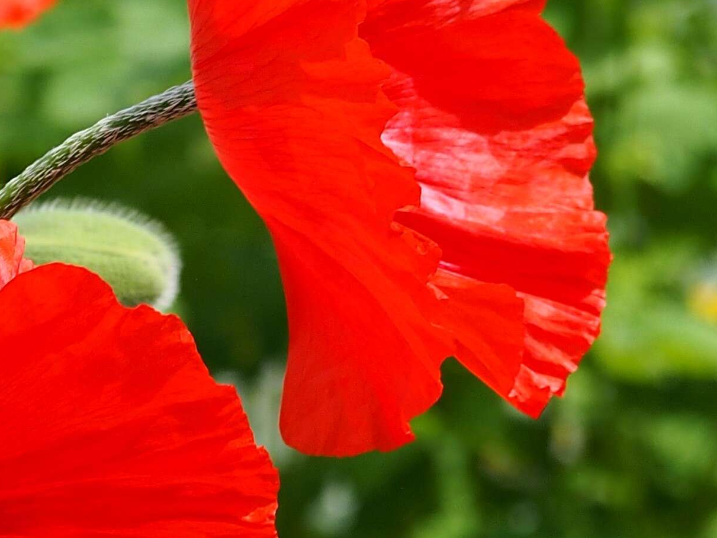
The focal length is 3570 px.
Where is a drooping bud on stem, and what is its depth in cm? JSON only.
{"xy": [105, 247], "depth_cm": 58.6}
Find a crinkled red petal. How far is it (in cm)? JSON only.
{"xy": [89, 500], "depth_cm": 55.1}
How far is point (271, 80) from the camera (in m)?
0.536
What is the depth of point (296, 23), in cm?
53.1
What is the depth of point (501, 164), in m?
0.585
